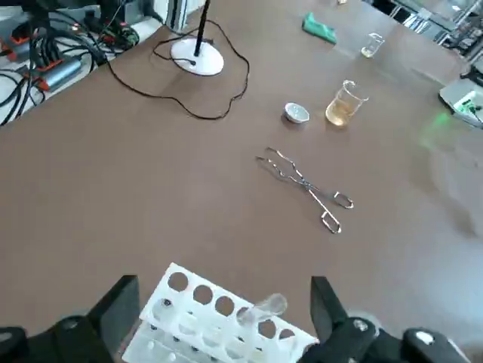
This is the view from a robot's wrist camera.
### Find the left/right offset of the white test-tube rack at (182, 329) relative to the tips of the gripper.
6.0 cm left.

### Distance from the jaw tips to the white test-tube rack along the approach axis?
14.3 cm.

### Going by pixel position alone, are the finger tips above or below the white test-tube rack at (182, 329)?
Above.

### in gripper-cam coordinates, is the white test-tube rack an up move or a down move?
Down.

